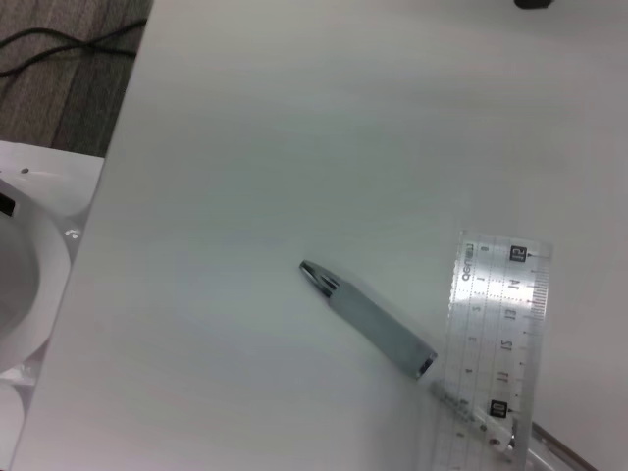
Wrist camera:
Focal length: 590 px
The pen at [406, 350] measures 1 centimetre across.
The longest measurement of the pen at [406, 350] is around 6 centimetres.
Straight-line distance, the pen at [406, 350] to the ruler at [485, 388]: 3 centimetres.
